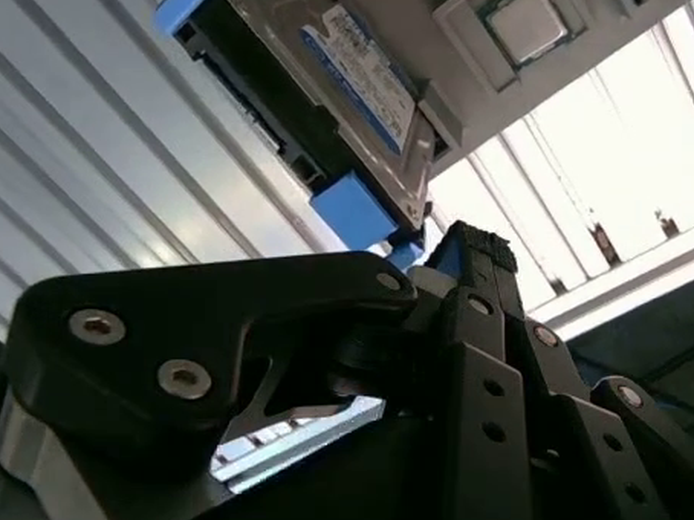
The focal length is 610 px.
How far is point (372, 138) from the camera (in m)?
0.225
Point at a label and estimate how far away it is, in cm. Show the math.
Pixel: (347, 52)
Edge pixels: (323, 20), (409, 130)
Size in the image = sqrt((409 - 323)**2 + (130 - 20)**2) = 140 px
Real size ~ 5.7 cm
Depth = focal length * real size / size in the image = 610 * 5.7 / 140 = 24.8 cm
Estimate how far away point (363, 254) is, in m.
0.119
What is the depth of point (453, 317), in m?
0.116
